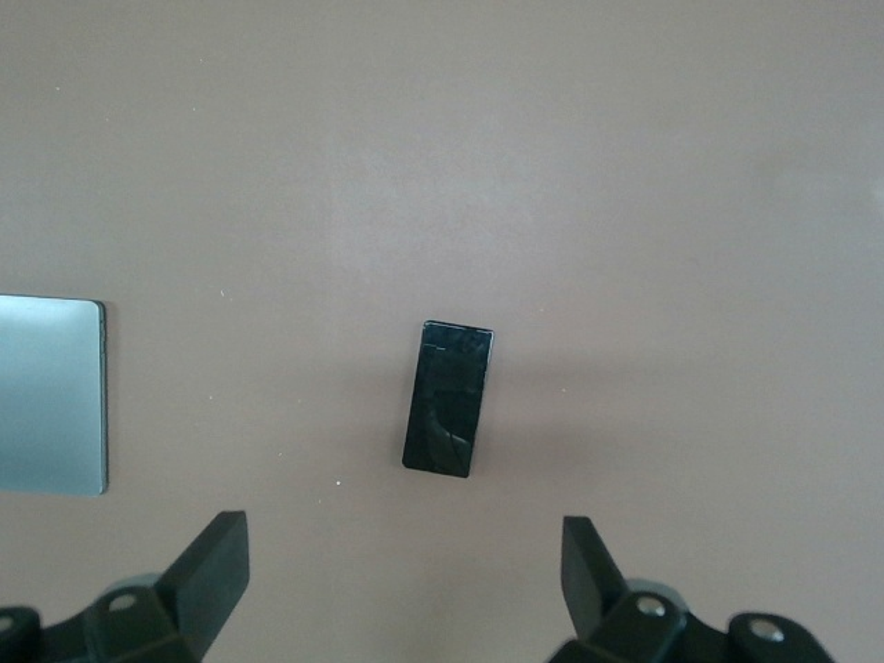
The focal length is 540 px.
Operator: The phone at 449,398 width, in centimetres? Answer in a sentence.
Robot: A gripper closing on the phone at 449,398 needs an opening of about 7.0cm.
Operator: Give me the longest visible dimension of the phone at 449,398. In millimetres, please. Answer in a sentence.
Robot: Along its longest axis, the phone at 449,398 measures 157mm.
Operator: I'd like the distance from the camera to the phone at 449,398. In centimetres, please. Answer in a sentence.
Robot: In this image, the depth of the phone at 449,398 is roughly 55.2cm.
